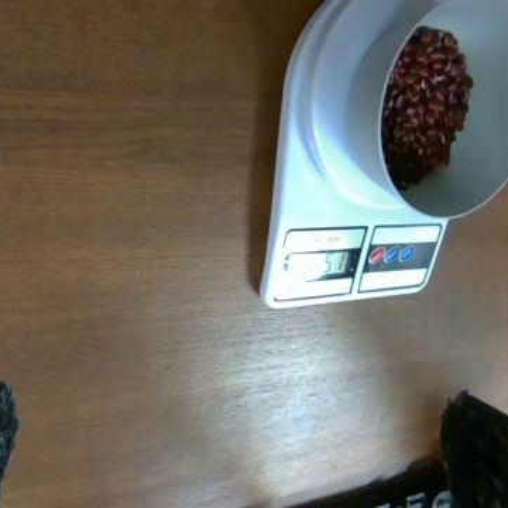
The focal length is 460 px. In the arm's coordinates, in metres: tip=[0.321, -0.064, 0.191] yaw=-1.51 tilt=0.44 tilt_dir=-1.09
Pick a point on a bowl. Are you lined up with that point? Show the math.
Bowl: at (487, 26)
Going straight down, the gripper lands at: (102, 221)
Offset right in the picture ≈ 0.211 m
Offset up in the picture ≈ 0.113 m
Picture right, in the arm's axes = (cos(yaw), sin(yaw)) = (cos(-1.51), sin(-1.51)) = (0.061, -0.998)
Picture up, in the arm's axes = (-sin(yaw), cos(yaw)) = (0.998, 0.061)
Move = offset right × picture right + offset up × picture up = 0.211 × (0.061, -0.998) + 0.113 × (0.998, 0.061) = (0.126, -0.204) m
New position = tip + move = (0.321, -0.064) + (0.126, -0.204) = (0.447, -0.268) m
Distance to move = √(0.126² + (-0.204)²) = 0.240 m
Lined up (within 0.02 m)? 0.240 ≥ 0.02, so no
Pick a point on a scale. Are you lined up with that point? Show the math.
Scale: at (353, 244)
Going straight down, the gripper lands at: (102, 221)
Offset right in the picture ≈ 0.172 m
Offset up in the picture ≈ -0.025 m
Picture right, in the arm's axes = (cos(yaw), sin(yaw)) = (cos(-1.51), sin(-1.51)) = (0.061, -0.998)
Picture up, in the arm's axes = (-sin(yaw), cos(yaw)) = (0.998, 0.061)
Move = offset right × picture right + offset up × picture up = 0.172 × (0.061, -0.998) + (-0.025) × (0.998, 0.061) = (-0.014, -0.173) m
New position = tip + move = (0.321, -0.064) + (-0.014, -0.173) = (0.307, -0.237) m
Distance to move = √((-0.014)² + (-0.173)²) = 0.174 m
Lined up (within 0.02 m)? 0.174 ≥ 0.02, so no
